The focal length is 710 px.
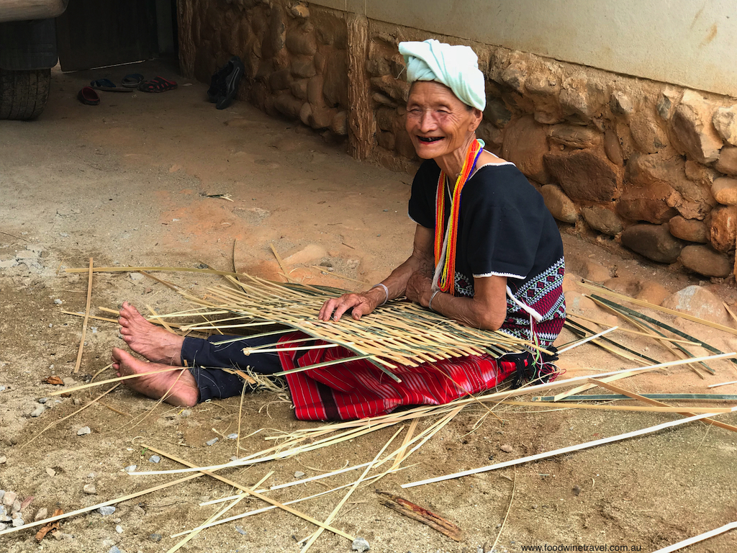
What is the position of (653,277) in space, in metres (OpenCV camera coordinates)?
(1.31, 0.00, 3.26)

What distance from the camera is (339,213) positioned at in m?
3.98

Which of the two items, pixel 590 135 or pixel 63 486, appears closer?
pixel 63 486

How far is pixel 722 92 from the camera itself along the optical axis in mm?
2834

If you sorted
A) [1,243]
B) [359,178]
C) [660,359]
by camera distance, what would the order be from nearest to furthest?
[660,359] → [1,243] → [359,178]

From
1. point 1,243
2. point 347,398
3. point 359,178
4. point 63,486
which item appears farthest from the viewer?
point 359,178

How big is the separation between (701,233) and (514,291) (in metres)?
1.38

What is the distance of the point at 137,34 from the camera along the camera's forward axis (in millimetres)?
7289

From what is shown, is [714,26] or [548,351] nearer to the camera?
[548,351]

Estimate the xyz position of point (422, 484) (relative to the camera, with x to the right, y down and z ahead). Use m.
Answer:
(0.14, 0.55, 1.89)

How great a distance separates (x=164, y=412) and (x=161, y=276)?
1.06 meters

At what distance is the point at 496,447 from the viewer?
2.06 metres

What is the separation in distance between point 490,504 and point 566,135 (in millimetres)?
2216

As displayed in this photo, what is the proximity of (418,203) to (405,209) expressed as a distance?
1.69 metres

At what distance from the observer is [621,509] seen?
1.79 meters

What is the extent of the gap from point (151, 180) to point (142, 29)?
12.3 ft

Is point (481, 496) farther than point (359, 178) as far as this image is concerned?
No

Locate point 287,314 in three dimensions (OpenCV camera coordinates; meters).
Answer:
(-0.26, 0.12, 2.25)

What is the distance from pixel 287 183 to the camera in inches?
174

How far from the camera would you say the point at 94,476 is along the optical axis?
188cm

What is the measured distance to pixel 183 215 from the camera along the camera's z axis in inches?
150

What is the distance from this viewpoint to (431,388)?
218 cm

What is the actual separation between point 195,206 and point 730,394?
2807 millimetres
